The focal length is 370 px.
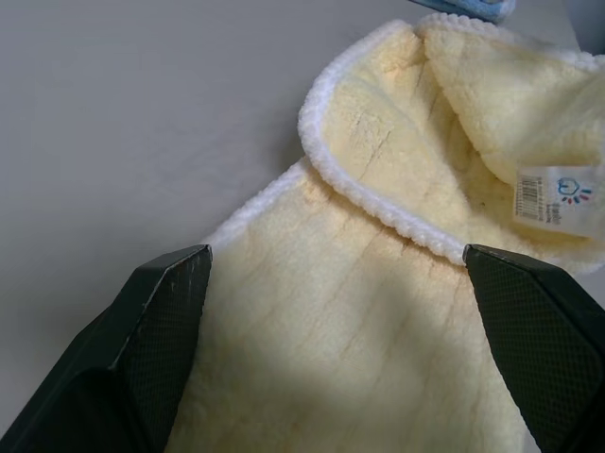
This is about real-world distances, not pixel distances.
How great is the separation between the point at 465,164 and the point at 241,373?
136 millimetres

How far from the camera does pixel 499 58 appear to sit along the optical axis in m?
0.165

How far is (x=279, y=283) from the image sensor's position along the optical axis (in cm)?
11.0

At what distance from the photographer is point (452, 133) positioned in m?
0.178

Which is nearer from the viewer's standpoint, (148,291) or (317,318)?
(148,291)

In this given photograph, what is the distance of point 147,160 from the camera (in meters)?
0.155

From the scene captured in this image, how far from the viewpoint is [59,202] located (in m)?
0.132

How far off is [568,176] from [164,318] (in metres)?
0.142

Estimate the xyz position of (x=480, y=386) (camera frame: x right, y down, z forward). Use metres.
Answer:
(0.053, 0.046, 0.109)

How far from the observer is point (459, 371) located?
111mm

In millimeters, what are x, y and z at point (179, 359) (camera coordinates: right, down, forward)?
(-25, 27, 77)

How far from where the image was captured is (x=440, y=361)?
0.111 meters

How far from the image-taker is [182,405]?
0.086m

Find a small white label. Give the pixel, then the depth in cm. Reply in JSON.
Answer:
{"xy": [556, 200], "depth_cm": 13.6}

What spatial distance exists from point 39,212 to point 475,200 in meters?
0.170

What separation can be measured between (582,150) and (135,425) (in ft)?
0.521

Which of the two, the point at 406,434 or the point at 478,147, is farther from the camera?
the point at 478,147

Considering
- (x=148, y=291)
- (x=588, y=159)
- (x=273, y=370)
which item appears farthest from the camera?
(x=588, y=159)
